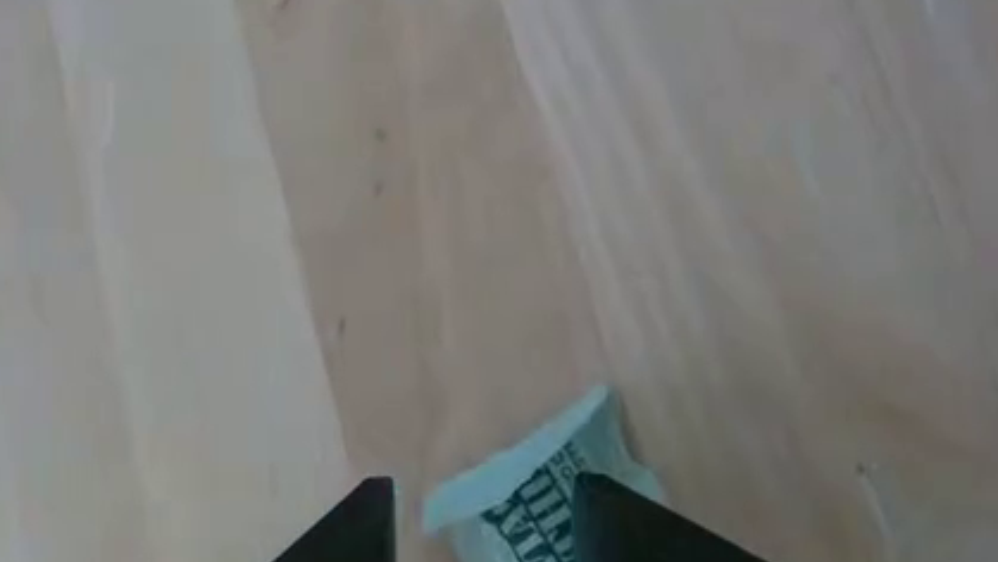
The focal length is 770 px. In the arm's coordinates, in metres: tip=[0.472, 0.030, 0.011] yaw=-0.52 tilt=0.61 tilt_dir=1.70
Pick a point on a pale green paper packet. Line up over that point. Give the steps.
Pale green paper packet: pixel (499, 508)
Going straight down, the gripper lands at: (502, 496)
Error right in the picture ≈ 0.000 m
Error up in the picture ≈ -0.001 m
Picture right, in the arm's axes = (cos(yaw), sin(yaw)) = (cos(-0.52), sin(-0.52)) = (0.868, -0.497)
Picture up, in the arm's axes = (-sin(yaw), cos(yaw)) = (0.497, 0.868)
Move = error right * picture right + error up * picture up = 0.000 * (0.868, -0.497) + (-0.001) * (0.497, 0.868) = (0.000, -0.001) m
Target = tip + move = (0.472, 0.030) + (0.000, -0.001) = (0.472, 0.029) m
Distance to move = sqrt(0.000^2 + (-0.001)^2) = 0.001 m
Lined up before the move (within 0.02 m)? 0.001 < 0.02, so yes
